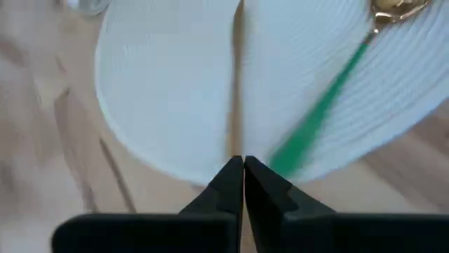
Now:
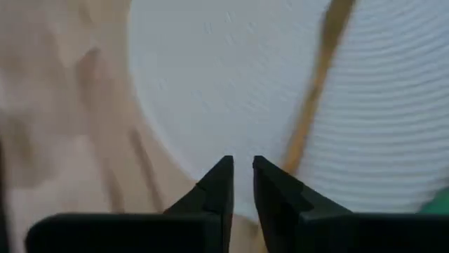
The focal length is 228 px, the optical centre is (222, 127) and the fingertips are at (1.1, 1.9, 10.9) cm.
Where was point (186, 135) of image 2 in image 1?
[142, 133]
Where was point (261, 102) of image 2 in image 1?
[198, 98]
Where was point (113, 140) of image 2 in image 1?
[86, 153]
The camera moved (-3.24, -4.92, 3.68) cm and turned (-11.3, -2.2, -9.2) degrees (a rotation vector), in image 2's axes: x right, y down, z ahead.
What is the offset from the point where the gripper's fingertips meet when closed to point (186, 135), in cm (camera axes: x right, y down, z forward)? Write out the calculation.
Match in image 1: (142, 133)
Lens distortion: small
With the camera's turn undone = (142, 133) rotated by (11.3, 2.2, 9.2) degrees = (154, 76)
Disparity in y = 76 - 135 = -59 px
Pixels from centre = 76 - 127 = -51 px
Depth = (focal length · move down - pixels from centre · move ahead) / disparity = (228 · (-4.92) - (-51) · 3.68) / (-59) = (-1121.76 - (-187.68)) / (-59) = -934.08 / (-59) = 15.8 cm
Right of the camera = (x - centre x) · depth / focal length = (186 - 222) · 15.8 / 228 = -2.5 cm
Down from the camera = (y - centre y) · depth / focal length = (135 - 127) · 15.8 / 228 = 0.6 cm
Offset = (right, down, depth) - fingertips = (-2.5, 0.6, 15.8) - (1.1, 1.9, 10.9) = (-3.6, -1.3, 4.9) cm
Is that point where the fingertips would close? no
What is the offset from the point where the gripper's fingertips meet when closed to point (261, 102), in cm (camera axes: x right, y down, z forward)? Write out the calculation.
Match in image 1: (198, 98)
Lens distortion: small
With the camera's turn undone = (198, 98) rotated by (11.3, 2.2, 9.2) degrees = (215, 48)
Disparity in y = 48 - 102 = -54 px
Pixels from centre = 48 - 127 = -79 px
Depth = (focal length · move down - pixels from centre · move ahead) / disparity = (228 · (-4.92) - (-79) · 3.68) / (-54) = (-1121.76 - (-290.72)) / (-54) = -831.04 / (-54) = 15.4 cm
Right of the camera = (x - centre x) · depth / focal length = (261 - 222) · 15.4 / 228 = 2.6 cm
Down from the camera = (y - centre y) · depth / focal length = (102 - 127) · 15.4 / 228 = -1.7 cm
Offset = (right, down, depth) - fingertips = (2.6, -1.7, 15.4) - (1.1, 1.9, 10.9) = (1.5, -3.6, 4.5) cm
Is that point where the fingertips would close? no
